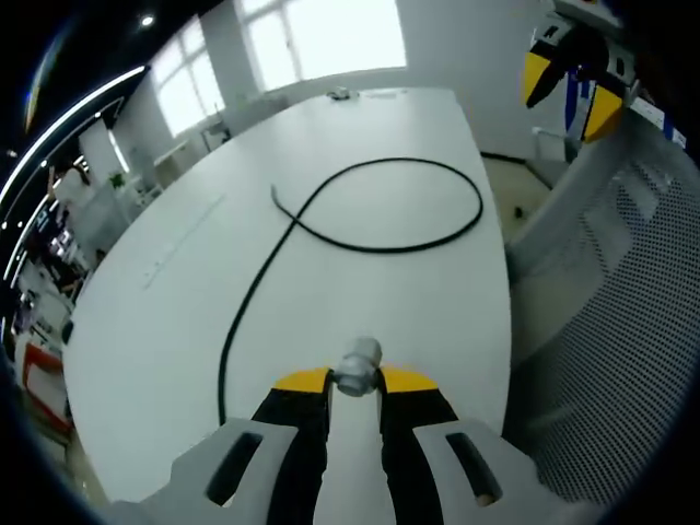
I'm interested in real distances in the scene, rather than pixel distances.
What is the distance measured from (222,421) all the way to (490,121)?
250.5cm

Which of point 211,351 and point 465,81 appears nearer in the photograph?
point 211,351

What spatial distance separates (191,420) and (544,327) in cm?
38.1

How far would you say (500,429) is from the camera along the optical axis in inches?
4.85

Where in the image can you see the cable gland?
[359, 363]

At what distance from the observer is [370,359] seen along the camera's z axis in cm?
10.8

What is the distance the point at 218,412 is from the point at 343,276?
0.676 feet

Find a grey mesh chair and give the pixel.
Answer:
[613,327]

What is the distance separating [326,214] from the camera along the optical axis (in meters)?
0.34

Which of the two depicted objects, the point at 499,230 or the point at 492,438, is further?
the point at 499,230

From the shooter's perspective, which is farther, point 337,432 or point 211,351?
point 211,351

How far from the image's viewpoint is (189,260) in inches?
13.26

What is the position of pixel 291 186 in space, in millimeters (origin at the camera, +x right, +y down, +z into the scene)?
(-124, -156, 431)

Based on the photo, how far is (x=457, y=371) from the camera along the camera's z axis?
16.8cm

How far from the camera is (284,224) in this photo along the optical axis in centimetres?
34.7

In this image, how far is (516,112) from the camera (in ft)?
4.53

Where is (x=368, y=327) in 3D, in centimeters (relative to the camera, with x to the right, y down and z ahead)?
(1.3, 5.9, 21.2)

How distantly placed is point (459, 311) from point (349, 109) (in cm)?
103.4

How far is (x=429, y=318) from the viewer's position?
0.21m
